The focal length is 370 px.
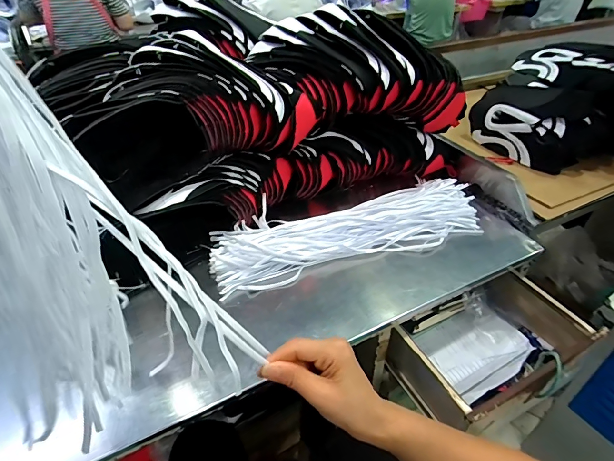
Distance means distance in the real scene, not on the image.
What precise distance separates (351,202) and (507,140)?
420 millimetres

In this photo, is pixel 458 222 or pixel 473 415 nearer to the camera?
pixel 473 415

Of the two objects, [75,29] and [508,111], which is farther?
[75,29]

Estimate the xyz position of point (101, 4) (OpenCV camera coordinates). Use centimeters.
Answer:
(-105.9, -116.8, 194.4)

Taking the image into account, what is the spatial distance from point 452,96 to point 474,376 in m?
0.557

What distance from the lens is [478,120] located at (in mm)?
982

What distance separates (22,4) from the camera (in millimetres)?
2042

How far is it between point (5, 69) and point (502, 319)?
2.610 ft

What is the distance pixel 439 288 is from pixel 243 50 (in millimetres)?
621

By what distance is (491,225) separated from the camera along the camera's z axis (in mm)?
785

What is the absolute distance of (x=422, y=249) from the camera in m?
0.725

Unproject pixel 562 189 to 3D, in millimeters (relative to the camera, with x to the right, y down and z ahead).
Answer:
(599, -97, 857)

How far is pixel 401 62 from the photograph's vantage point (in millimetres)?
734

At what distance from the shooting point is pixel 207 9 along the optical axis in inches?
30.29

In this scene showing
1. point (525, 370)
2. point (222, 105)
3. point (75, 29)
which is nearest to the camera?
point (222, 105)

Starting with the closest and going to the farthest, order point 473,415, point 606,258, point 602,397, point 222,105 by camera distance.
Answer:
1. point 473,415
2. point 222,105
3. point 602,397
4. point 606,258

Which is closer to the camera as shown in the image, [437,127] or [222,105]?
[222,105]

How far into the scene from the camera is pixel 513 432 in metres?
1.168

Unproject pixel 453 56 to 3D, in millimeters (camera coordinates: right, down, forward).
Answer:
(544, -642, 1357)

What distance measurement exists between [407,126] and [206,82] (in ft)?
1.490

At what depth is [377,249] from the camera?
71.1 centimetres

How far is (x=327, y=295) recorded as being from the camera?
621 millimetres
